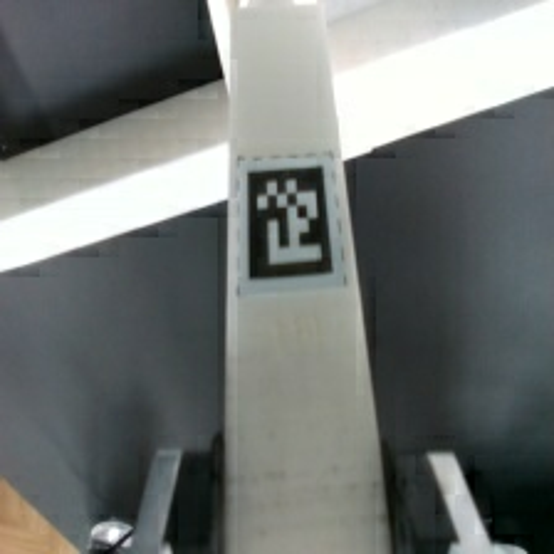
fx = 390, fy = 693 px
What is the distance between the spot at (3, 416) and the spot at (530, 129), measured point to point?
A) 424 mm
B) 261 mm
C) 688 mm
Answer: A
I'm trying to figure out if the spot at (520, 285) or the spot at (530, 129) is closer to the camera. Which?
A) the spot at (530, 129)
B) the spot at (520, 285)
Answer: A
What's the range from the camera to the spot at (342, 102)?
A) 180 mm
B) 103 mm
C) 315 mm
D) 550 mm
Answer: A
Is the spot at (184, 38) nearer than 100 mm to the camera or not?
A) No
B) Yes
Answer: A
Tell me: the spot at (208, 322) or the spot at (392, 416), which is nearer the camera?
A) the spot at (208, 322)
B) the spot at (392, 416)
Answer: A
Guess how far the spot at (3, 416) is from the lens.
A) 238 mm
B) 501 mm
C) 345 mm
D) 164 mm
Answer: C
